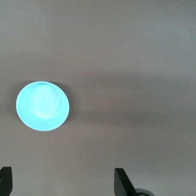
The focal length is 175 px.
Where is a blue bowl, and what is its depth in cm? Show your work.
Pixel: (42, 106)
Edges: (16, 106), (69, 106)
Size in the image = 69 - 16 = 53 px
Real size ≈ 12.3 cm
Distance from the camera = focal length × real size / size in the image = 175 × 12.3 / 53 = 40.6 cm
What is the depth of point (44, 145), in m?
0.48
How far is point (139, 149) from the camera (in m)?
0.49
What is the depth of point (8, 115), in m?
0.45
